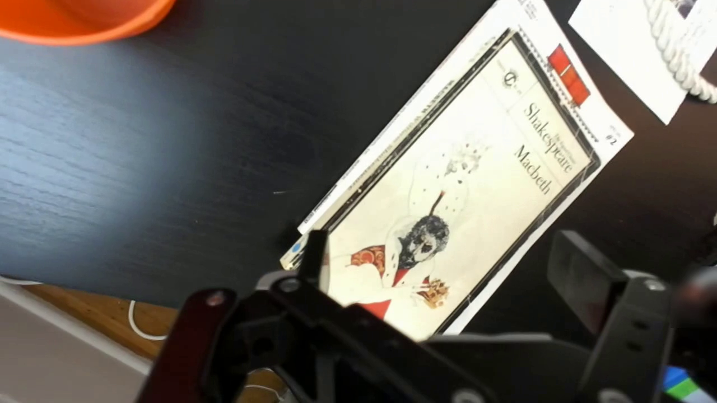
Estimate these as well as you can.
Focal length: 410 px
### Find the distance between the larger white book at (x=608, y=120) and the camera. In inches, please.
Looks like 11.2 inches.

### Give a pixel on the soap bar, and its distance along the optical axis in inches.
I can't see the soap bar here.

### Point to the cream Shakespeare Macbeth book.
(x=482, y=184)

